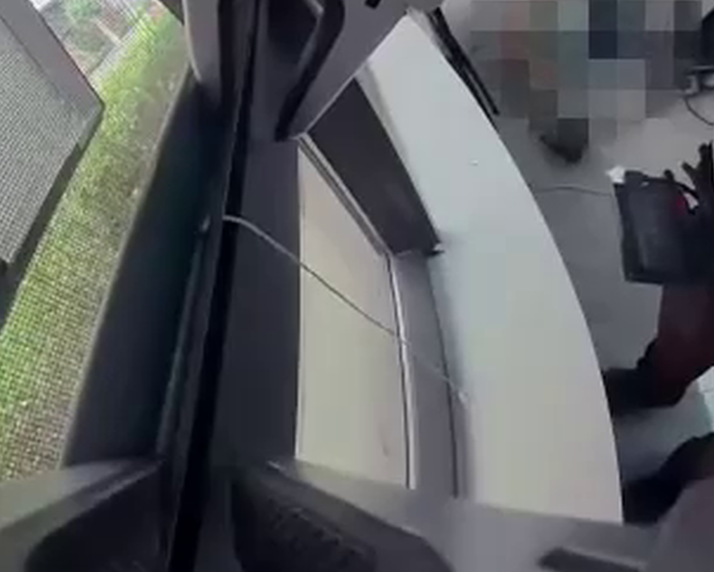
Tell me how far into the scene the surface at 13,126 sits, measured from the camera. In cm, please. I'd estimate 28.8 cm.
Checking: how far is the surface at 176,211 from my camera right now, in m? It's 0.127 m away.
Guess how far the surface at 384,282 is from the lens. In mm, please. 890 mm from the camera.
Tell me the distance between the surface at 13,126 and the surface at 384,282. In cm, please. roughly 80.0 cm
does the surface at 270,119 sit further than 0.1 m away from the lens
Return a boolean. True
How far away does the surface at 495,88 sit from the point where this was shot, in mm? Around 1641 mm.
